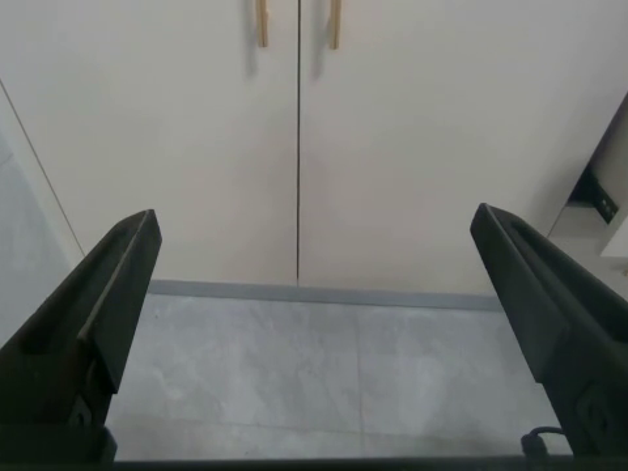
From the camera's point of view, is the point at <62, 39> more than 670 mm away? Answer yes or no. no
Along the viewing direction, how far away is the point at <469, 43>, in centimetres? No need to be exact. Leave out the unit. 51
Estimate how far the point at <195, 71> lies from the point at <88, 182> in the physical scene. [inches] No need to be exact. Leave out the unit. 11
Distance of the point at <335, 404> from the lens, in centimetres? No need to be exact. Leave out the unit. 76
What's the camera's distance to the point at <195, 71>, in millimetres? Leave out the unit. 532
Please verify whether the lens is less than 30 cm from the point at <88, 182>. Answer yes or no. no
